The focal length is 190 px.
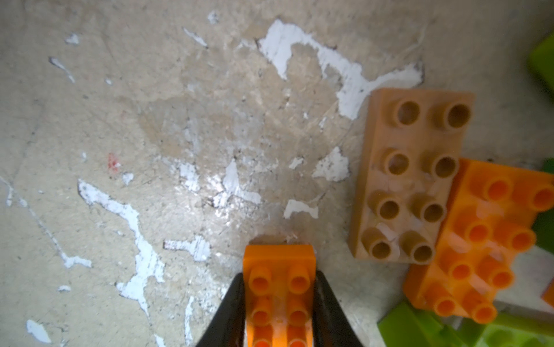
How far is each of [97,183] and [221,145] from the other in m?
0.062

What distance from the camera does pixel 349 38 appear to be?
0.072 metres

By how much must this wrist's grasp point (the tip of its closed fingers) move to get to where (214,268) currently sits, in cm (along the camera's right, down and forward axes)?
(-3.2, -0.5, 0.3)

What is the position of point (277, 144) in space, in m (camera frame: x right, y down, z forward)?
(0.001, -0.011, 0.082)

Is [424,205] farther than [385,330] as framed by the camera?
No

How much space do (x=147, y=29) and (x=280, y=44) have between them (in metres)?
0.051

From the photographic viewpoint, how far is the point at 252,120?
0.080m

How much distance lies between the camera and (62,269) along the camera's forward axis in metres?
0.104

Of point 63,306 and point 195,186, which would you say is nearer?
point 195,186

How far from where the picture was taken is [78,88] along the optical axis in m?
0.081

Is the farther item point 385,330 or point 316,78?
point 385,330

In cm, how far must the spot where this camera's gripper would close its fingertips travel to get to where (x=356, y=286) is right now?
4.0

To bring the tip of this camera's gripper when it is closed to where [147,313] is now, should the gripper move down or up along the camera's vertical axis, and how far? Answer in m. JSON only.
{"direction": "down", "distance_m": 0.022}

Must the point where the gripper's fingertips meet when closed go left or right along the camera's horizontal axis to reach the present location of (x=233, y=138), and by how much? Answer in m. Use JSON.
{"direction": "left", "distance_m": 0.019}

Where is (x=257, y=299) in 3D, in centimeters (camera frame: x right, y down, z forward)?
(-0.8, 5.3, 8.7)

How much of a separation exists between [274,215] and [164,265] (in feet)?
0.206

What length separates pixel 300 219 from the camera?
0.090 metres

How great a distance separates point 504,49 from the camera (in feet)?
0.230

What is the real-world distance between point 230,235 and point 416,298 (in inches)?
3.45

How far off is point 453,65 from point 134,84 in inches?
4.88

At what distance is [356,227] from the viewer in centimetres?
8.2

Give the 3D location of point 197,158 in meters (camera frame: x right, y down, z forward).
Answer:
(-0.034, -0.006, 0.085)

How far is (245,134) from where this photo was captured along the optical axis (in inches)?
3.23

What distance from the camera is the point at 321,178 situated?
3.34 inches

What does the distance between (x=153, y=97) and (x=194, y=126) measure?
1.9 centimetres
